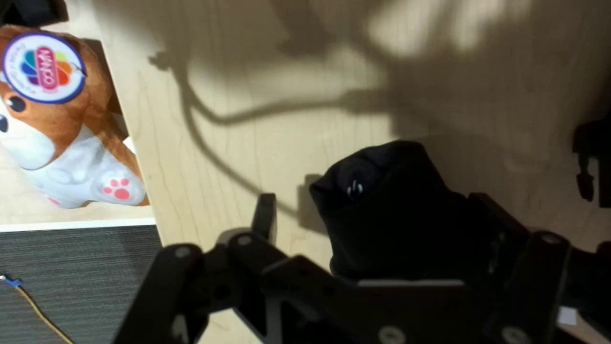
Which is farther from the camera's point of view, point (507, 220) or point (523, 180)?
point (523, 180)

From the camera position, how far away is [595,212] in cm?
20.8

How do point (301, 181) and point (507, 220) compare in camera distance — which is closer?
point (507, 220)

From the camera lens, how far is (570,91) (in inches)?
7.08

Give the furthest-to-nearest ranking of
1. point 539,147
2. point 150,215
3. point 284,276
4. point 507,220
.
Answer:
point 150,215 > point 539,147 > point 507,220 > point 284,276

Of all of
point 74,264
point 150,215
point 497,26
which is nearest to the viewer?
point 497,26

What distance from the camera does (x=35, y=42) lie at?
0.616 feet

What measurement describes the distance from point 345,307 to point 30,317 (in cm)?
164.2

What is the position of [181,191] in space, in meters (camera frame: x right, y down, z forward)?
(-0.074, 0.011, 0.205)

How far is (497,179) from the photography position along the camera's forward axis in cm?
20.0

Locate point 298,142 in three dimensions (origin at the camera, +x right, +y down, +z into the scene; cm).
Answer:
(-0.5, -1.7, 19.1)

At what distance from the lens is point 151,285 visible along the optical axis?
3.64 inches

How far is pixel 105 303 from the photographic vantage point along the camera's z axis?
4.040ft

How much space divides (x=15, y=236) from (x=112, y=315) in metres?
0.407

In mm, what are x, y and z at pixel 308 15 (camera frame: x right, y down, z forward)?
(0, -75, 167)

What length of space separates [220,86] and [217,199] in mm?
66

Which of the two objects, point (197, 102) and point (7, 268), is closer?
point (197, 102)

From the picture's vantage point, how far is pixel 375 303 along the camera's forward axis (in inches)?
3.10

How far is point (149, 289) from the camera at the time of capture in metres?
0.091

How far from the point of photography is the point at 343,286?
0.286 ft

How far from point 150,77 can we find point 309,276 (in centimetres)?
14.3

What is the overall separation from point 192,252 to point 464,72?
0.504 feet

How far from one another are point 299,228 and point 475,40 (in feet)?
0.451
